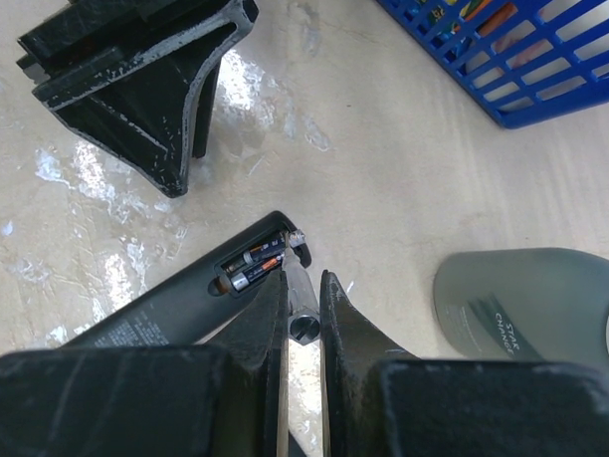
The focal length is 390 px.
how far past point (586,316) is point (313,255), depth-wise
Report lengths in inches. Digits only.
4.5
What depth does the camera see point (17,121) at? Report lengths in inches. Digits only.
10.3
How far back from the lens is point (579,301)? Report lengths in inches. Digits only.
7.1
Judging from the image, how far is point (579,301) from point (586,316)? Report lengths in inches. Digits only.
0.3
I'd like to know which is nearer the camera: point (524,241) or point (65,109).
point (65,109)
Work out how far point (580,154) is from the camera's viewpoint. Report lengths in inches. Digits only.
13.4
